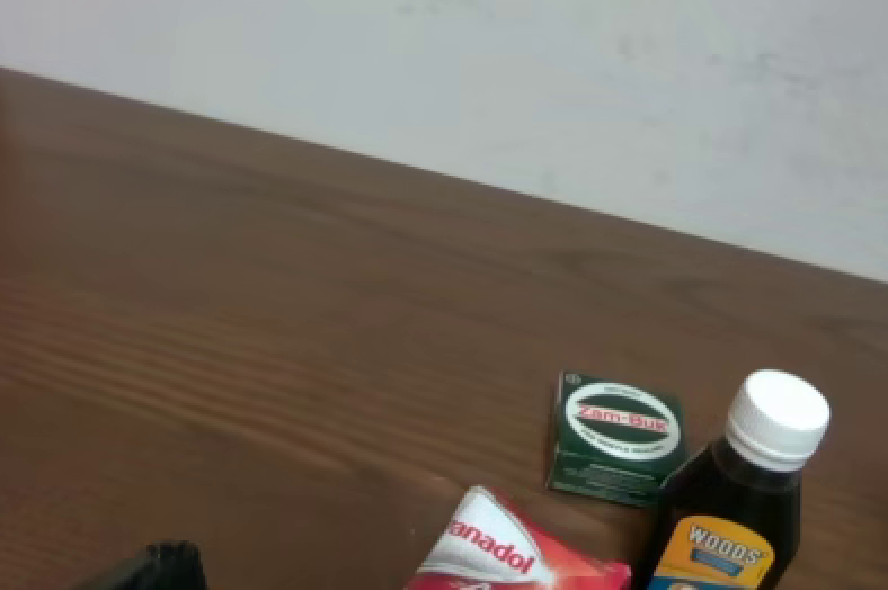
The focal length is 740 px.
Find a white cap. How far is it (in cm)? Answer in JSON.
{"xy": [780, 415], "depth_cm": 23.2}
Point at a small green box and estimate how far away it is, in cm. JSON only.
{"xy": [618, 447], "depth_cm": 33.4}
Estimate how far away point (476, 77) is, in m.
0.58
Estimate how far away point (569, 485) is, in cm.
33.7
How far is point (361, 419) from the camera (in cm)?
35.5
